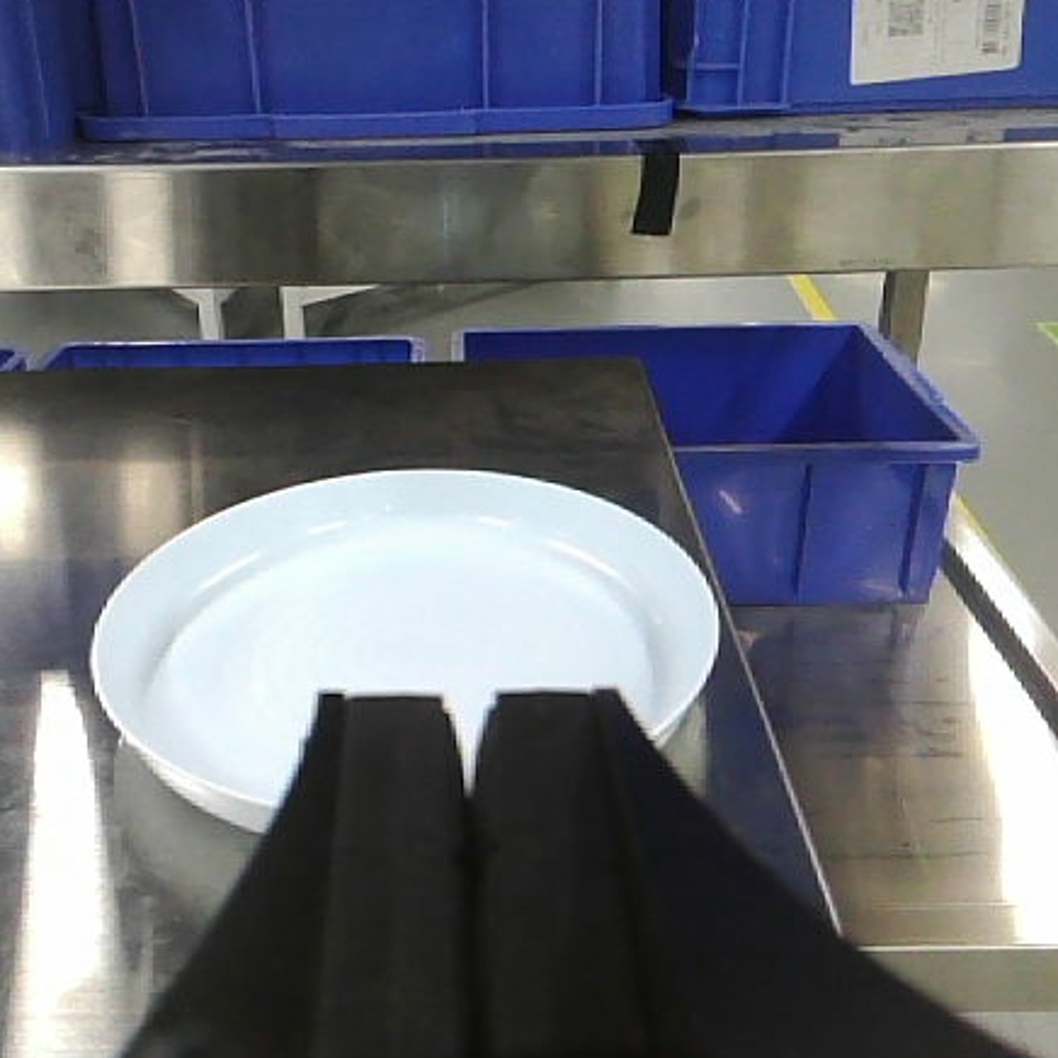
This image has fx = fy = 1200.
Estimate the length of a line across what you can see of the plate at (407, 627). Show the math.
Actual size ~ 18.2 cm
Endpoints: (100, 697), (692, 564)
Size in the image = sqrt((692 - 100)**2 + (697 - 564)**2) = 607 px
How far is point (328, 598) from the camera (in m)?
0.404
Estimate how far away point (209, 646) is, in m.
0.382
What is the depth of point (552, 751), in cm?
10.4
